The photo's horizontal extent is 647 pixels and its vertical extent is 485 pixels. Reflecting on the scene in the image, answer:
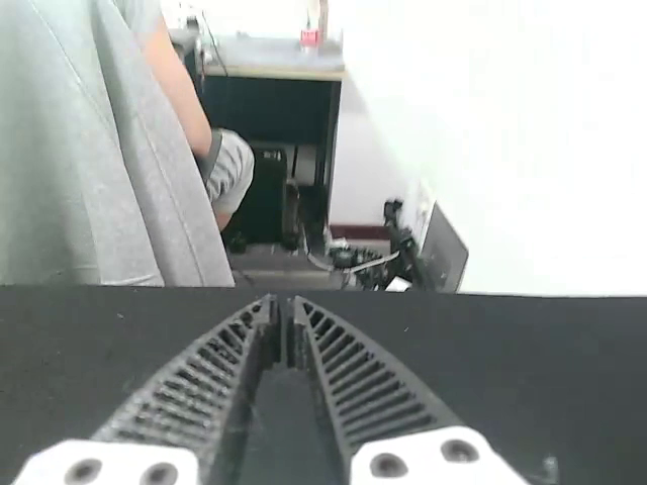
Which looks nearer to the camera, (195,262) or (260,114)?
(195,262)

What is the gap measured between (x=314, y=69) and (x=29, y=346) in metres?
1.220

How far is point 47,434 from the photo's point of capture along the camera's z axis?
28.4 cm

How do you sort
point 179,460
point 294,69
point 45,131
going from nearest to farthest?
1. point 179,460
2. point 45,131
3. point 294,69

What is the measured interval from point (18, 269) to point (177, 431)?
54.4cm

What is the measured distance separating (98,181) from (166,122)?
0.104 metres

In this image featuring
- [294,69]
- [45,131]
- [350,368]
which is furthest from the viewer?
[294,69]

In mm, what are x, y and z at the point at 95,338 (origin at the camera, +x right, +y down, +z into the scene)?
(-170, 77, 352)

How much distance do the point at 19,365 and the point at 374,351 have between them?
32.4 centimetres

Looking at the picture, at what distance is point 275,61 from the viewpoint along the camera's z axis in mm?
1428

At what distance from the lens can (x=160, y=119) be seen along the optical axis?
0.531 meters

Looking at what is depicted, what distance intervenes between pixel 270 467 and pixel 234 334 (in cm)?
19.2

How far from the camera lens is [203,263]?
1.922ft

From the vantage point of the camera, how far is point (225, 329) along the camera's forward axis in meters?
0.115

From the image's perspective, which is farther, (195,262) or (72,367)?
(195,262)

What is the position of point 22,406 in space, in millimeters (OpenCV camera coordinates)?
(-193, 110, 300)

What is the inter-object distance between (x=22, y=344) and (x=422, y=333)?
30.6 cm

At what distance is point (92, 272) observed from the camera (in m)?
0.527

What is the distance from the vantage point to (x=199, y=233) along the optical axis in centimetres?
58.1

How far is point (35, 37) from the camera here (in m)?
0.431

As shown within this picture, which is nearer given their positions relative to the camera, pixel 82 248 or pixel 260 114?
pixel 82 248

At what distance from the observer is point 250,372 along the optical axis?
0.106 m

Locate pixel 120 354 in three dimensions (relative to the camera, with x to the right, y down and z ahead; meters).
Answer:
(-0.146, 0.086, 0.341)
